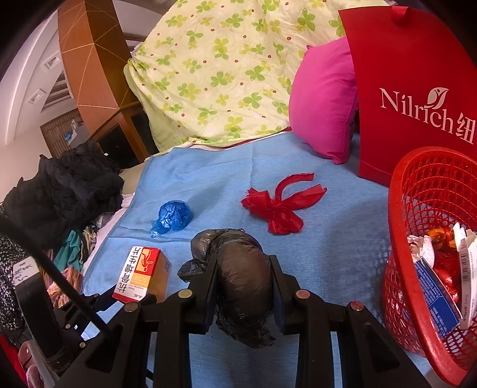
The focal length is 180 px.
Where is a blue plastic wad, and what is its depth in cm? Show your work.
Position in the image: (172, 217)
Endpoints: (165, 202), (173, 231)
Apparent span = √((173 - 165)² + (231 - 202)²) = 30 px
Real span ≈ 6.3 cm
Depth = focal length · real span / apparent span = 180 · 6.3 / 30 = 37.8 cm
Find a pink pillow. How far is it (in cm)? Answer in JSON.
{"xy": [322, 101], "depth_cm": 34.6}
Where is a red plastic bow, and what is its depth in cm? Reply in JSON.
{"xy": [277, 206], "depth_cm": 29.3}
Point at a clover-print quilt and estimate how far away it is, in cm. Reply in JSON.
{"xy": [215, 66], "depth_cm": 76.4}
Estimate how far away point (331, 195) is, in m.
0.316
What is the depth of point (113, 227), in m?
0.546
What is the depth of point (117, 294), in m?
0.166
